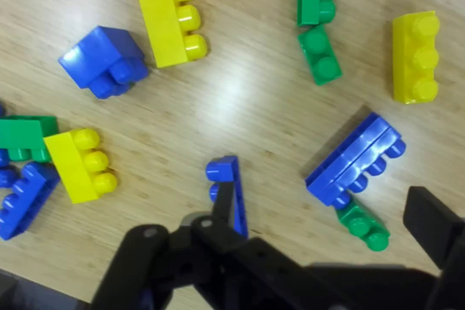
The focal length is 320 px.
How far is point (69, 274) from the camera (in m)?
0.521
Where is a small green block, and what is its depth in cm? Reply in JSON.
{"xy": [363, 225], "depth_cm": 38.8}
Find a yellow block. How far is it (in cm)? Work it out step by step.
Location: (413, 58)
Edges: (392, 57), (438, 57)
Apparent span = 438 − 392 = 46 px
True span ≈ 5.1 cm
Depth = focal length × true span / apparent span = 320 × 5.1 / 46 = 35.5 cm
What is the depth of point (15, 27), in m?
0.397
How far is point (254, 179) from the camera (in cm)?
43.9
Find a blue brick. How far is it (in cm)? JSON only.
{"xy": [354, 159], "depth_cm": 38.7}
